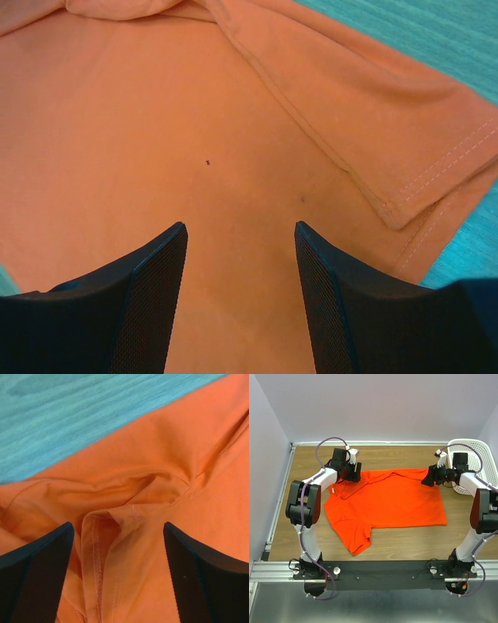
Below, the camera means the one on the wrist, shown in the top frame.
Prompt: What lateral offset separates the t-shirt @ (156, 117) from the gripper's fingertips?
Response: 7.4 centimeters to the left.

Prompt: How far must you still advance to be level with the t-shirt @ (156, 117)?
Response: 13.2 centimeters.

